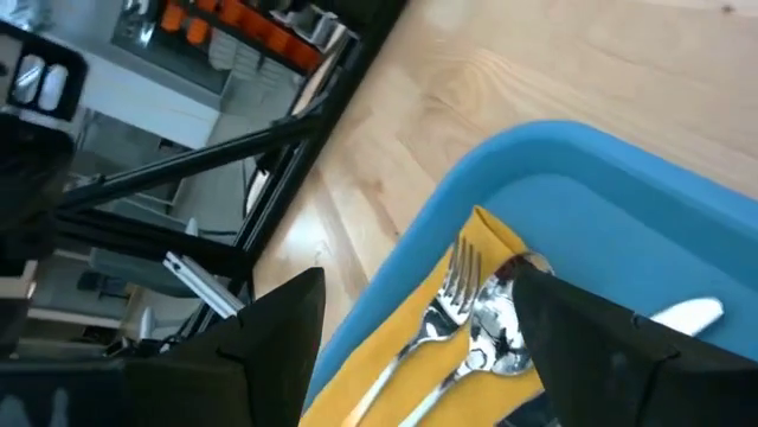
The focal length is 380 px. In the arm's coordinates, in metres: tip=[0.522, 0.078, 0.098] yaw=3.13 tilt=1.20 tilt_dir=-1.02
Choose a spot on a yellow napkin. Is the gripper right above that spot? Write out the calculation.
Yellow napkin: pixel (486, 396)
Going straight down, the gripper lands at: (593, 332)
Offset right in the image ≈ -0.054 m
Offset up in the image ≈ -0.020 m
Image right, in the arm's axes = (cos(yaw), sin(yaw)) = (cos(3.13), sin(3.13)) = (-1.000, 0.012)
Image up, in the arm's axes = (-sin(yaw), cos(yaw)) = (-0.012, -1.000)
Move = offset right × image right + offset up × image up = -0.054 × (-1.000, 0.012) + (-0.020) × (-0.012, -1.000) = (0.054, 0.019) m
New position = tip + move = (0.522, 0.078) + (0.054, 0.019) = (0.576, 0.097) m
Distance to move = √(0.054² + 0.019²) = 0.057 m
Lined up (within 0.02 m)? 0.057 ≥ 0.02, so no
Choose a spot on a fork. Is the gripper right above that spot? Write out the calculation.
Fork: pixel (448, 310)
Going straight down, the gripper lands at: (593, 332)
Offset right in the image ≈ -0.069 m
Offset up in the image ≈ 0.025 m
Image right, in the arm's axes = (cos(yaw), sin(yaw)) = (cos(3.13), sin(3.13)) = (-1.000, 0.012)
Image up, in the arm's axes = (-sin(yaw), cos(yaw)) = (-0.012, -1.000)
Move = offset right × image right + offset up × image up = -0.069 × (-1.000, 0.012) + 0.025 × (-0.012, -1.000) = (0.069, -0.026) m
New position = tip + move = (0.522, 0.078) + (0.069, -0.026) = (0.591, 0.052) m
Distance to move = √(0.069² + (-0.026)²) = 0.074 m
Lined up (within 0.02 m)? 0.074 ≥ 0.02, so no
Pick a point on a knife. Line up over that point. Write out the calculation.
Knife: pixel (691, 314)
Going straight down, the gripper lands at: (593, 332)
Offset right in the image ≈ 0.035 m
Offset up in the image ≈ -0.002 m
Image right, in the arm's axes = (cos(yaw), sin(yaw)) = (cos(3.13), sin(3.13)) = (-1.000, 0.012)
Image up, in the arm's axes = (-sin(yaw), cos(yaw)) = (-0.012, -1.000)
Move = offset right × image right + offset up × image up = 0.035 × (-1.000, 0.012) + (-0.002) × (-0.012, -1.000) = (-0.035, 0.002) m
New position = tip + move = (0.522, 0.078) + (-0.035, 0.002) = (0.487, 0.080) m
Distance to move = √((-0.035)² + 0.002²) = 0.035 m
Lined up already (within 0.02 m)? 0.035 ≥ 0.02, so no
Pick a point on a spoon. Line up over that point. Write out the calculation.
Spoon: pixel (499, 356)
Going straight down, the gripper lands at: (593, 332)
Offset right in the image ≈ -0.036 m
Offset up in the image ≈ -0.005 m
Image right, in the arm's axes = (cos(yaw), sin(yaw)) = (cos(3.13), sin(3.13)) = (-1.000, 0.012)
Image up, in the arm's axes = (-sin(yaw), cos(yaw)) = (-0.012, -1.000)
Move = offset right × image right + offset up × image up = -0.036 × (-1.000, 0.012) + (-0.005) × (-0.012, -1.000) = (0.036, 0.005) m
New position = tip + move = (0.522, 0.078) + (0.036, 0.005) = (0.558, 0.083) m
Distance to move = √(0.036² + 0.005²) = 0.036 m
Lined up already (within 0.02 m)? 0.036 ≥ 0.02, so no
